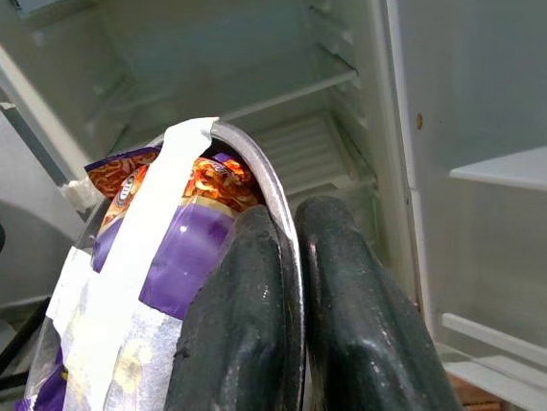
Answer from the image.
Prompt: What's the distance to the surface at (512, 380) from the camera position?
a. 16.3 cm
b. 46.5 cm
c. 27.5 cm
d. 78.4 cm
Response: b

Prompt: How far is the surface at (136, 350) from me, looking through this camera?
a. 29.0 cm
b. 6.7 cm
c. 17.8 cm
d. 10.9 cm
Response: d

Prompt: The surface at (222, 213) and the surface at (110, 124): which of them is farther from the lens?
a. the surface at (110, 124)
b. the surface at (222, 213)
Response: a

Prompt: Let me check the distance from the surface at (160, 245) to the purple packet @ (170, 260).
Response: 0.6 cm

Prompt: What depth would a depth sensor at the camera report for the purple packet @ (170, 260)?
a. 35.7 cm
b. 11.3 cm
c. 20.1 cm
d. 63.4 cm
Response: b

